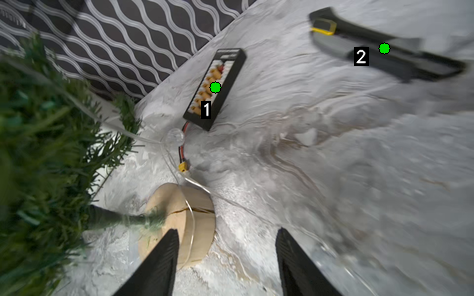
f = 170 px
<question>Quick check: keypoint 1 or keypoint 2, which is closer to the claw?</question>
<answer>Looks like keypoint 2.</answer>
